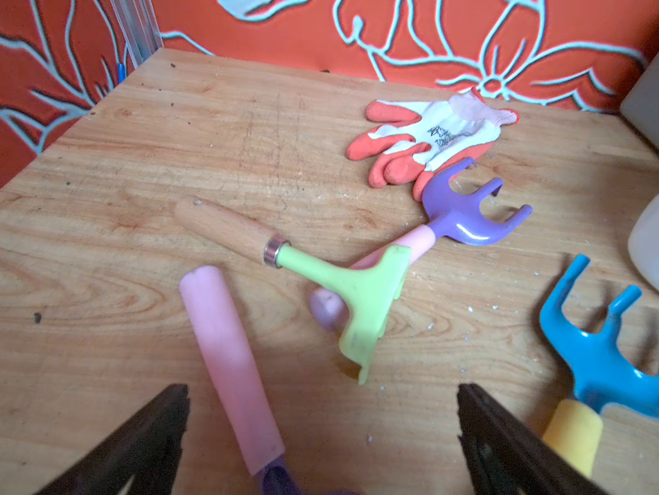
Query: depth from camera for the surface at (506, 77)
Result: Depth: 40.7 centimeters.
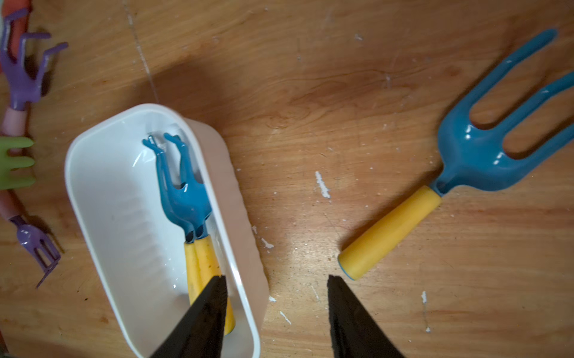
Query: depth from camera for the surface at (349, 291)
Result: Depth: 8.0 centimeters.
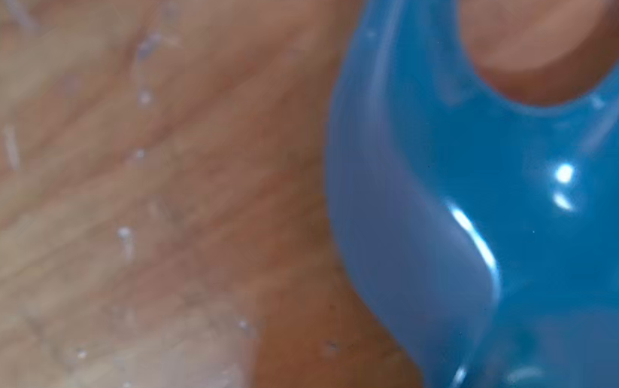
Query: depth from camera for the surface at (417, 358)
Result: Depth: 7.7 centimeters.
